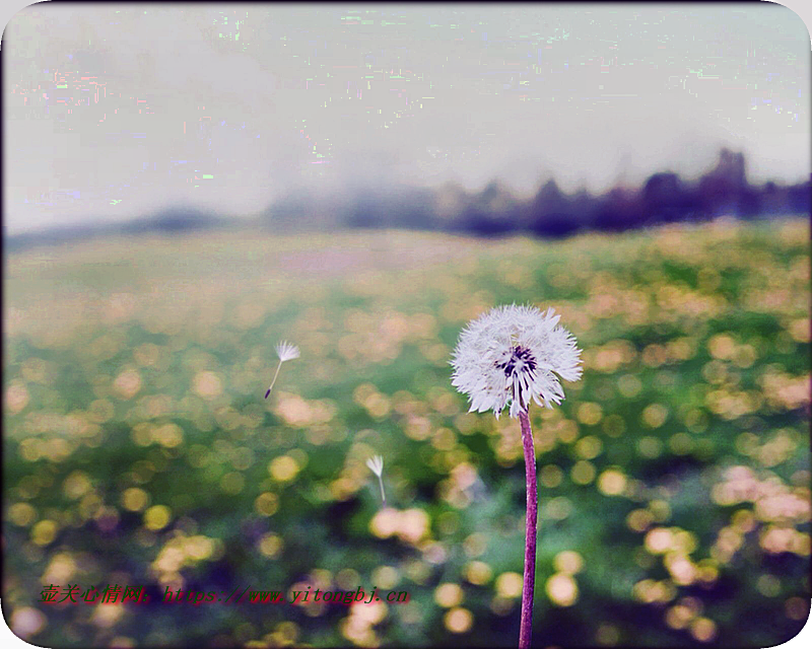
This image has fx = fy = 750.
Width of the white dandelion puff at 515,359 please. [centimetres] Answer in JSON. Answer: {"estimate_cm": 3.8}
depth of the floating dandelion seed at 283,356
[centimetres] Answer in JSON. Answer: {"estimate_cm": 25.6}
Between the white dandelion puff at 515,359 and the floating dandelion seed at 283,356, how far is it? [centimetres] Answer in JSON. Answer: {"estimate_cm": 8.0}
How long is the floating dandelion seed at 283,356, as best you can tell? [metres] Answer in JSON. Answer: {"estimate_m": 0.021}
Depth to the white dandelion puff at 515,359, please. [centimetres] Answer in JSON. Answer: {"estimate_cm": 22.7}
